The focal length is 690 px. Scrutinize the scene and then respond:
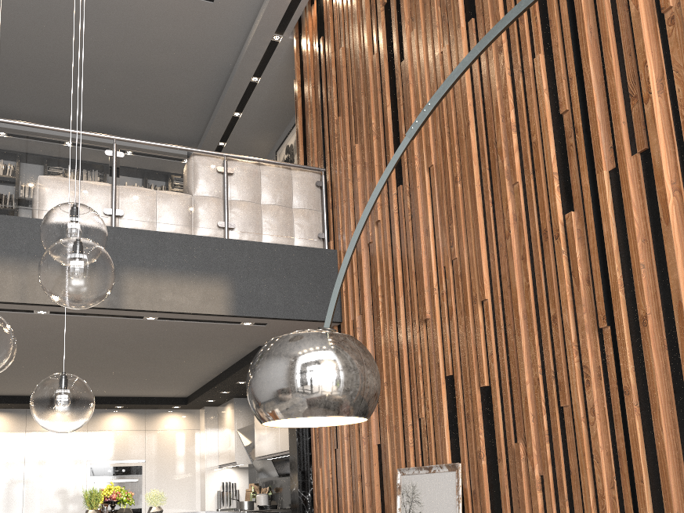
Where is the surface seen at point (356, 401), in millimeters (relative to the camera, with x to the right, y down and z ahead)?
(33, 319, 1488)

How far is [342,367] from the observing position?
1.48 m

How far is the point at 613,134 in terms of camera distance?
3.03m

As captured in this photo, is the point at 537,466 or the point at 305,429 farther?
the point at 305,429

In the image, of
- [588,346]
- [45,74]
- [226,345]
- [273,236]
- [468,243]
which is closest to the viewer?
[588,346]

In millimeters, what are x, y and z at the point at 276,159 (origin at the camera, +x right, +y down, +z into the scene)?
(-824, -1208, 8951)

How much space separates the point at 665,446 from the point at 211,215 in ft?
12.3

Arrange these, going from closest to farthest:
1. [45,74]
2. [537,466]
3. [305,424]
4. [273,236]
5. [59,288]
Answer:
[305,424] → [59,288] → [537,466] → [273,236] → [45,74]

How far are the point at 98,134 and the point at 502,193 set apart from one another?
3.09 m

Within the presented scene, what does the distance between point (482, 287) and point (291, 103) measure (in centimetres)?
512

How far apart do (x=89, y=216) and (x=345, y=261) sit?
1.33m

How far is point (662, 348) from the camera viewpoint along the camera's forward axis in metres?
2.62

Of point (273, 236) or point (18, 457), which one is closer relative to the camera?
point (273, 236)

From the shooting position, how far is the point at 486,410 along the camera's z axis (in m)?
3.59

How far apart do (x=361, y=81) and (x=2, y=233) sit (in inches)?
111

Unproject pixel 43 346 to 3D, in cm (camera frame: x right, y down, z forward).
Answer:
(-253, 76, 574)

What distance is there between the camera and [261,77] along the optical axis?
7.75 meters

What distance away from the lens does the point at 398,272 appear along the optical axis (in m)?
4.61

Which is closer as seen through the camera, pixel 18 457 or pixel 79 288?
pixel 79 288

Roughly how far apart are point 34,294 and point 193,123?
4794 mm

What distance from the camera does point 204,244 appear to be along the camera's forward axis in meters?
5.17

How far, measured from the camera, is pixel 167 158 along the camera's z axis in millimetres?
5368

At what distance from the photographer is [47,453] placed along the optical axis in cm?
845
